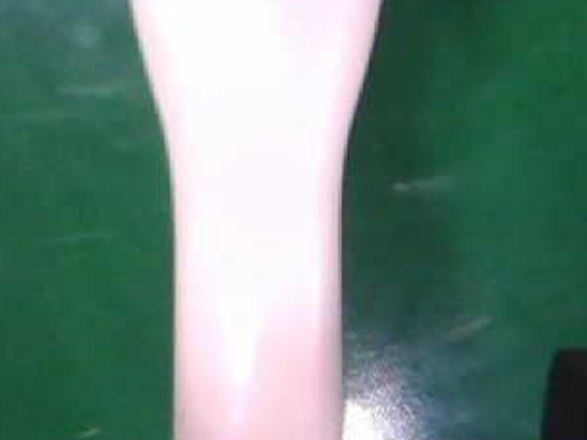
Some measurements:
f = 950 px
The real-world distance between the spot at [194, 182] and the spot at [535, 163] is approximately 8.5 cm.
From where the picture was taken, the spot at [194, 182] is about 13.4 cm away.
Of the spot at [192, 180] and the spot at [535, 163], the one with the larger depth is the spot at [535, 163].
Given the spot at [475, 412] and the spot at [197, 332], the farther one from the lens is the spot at [475, 412].
The camera is separated from the spot at [363, 136] by 19.0 cm.
From where the picture was taken, the spot at [20, 137] is about 19.3 cm away.
